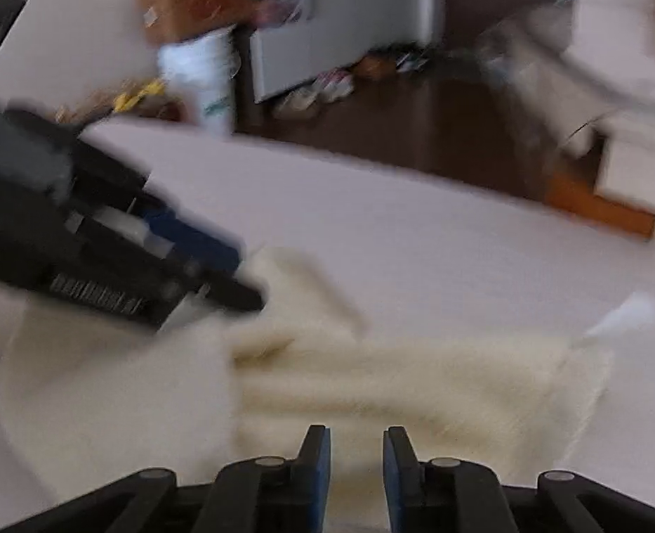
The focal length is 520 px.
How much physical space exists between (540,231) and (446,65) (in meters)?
3.014

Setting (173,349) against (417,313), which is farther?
(417,313)

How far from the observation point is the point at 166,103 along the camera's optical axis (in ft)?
5.829

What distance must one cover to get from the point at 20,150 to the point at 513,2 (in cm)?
335.1

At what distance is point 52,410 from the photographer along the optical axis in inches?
6.18

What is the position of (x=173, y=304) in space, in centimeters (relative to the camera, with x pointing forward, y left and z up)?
(18.7, 5.7, -1.3)

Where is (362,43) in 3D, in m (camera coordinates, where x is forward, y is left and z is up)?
(2.671, -0.179, 1.219)

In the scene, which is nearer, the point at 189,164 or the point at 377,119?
the point at 189,164

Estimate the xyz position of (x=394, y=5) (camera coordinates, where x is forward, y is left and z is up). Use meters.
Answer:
(2.809, -0.374, 1.557)

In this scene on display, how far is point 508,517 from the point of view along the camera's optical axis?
0.070 meters

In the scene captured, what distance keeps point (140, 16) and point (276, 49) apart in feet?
2.003

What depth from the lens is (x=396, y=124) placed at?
7.165 ft

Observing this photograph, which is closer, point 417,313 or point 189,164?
point 417,313

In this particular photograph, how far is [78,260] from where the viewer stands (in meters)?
0.160

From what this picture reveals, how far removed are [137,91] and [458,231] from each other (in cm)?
177.9

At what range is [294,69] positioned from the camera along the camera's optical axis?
2287 mm

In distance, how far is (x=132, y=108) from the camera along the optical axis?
168.8 cm

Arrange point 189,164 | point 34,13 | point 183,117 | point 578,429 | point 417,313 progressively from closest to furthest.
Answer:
point 578,429 < point 417,313 < point 189,164 < point 34,13 < point 183,117

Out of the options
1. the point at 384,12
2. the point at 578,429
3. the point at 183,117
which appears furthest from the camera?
the point at 384,12

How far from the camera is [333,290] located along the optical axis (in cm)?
26.6

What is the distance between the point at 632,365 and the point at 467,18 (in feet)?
11.142

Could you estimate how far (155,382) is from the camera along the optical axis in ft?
0.564

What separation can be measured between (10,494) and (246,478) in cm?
15.4
